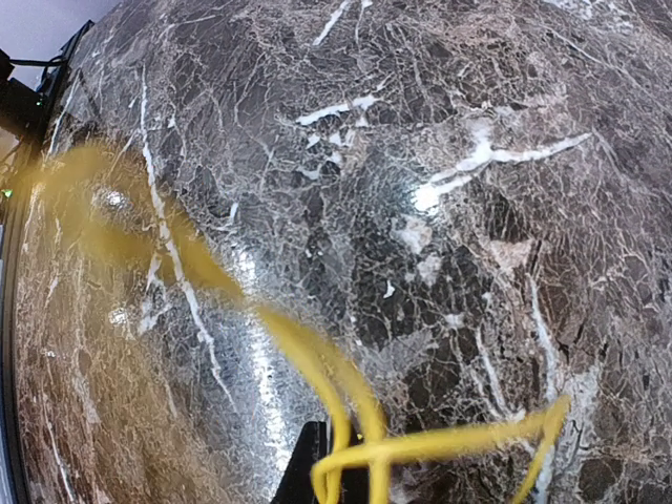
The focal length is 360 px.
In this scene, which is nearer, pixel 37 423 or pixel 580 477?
pixel 580 477

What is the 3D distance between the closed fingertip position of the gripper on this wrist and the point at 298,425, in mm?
33

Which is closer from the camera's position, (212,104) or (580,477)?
(580,477)

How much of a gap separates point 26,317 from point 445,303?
0.311 m

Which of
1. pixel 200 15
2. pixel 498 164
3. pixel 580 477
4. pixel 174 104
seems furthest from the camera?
pixel 200 15

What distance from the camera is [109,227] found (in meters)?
0.201

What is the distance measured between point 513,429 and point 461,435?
0.69 inches

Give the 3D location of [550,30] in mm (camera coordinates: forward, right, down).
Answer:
(126, 107, -106)

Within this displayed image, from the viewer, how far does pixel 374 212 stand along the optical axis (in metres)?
0.135

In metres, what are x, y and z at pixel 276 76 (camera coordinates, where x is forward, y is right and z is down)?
(0.179, -0.027, -0.096)

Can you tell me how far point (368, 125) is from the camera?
0.148 meters

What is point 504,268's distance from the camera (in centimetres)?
11.2

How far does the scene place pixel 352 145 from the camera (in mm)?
148

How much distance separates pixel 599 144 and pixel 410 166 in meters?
0.078

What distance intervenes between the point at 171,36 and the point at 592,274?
13.02 inches

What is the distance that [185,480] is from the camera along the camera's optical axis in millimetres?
133

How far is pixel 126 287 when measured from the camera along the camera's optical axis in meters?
0.178

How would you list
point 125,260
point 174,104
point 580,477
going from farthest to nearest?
1. point 174,104
2. point 125,260
3. point 580,477

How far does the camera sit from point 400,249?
0.127 meters

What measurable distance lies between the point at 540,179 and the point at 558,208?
13 millimetres

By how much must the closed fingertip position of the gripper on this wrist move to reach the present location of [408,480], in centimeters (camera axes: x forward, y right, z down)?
(0.9, 2.8, 2.5)

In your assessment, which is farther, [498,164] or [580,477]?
[498,164]

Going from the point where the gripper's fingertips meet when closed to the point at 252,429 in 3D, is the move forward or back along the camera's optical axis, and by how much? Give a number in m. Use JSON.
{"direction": "forward", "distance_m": 0.035}

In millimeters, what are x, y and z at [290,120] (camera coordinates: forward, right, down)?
(165, -17, -64)

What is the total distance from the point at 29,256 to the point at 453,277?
334 millimetres

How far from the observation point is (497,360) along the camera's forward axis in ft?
0.342

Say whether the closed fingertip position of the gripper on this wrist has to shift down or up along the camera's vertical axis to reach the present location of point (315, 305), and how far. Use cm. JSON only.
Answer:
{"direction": "up", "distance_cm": 3.2}
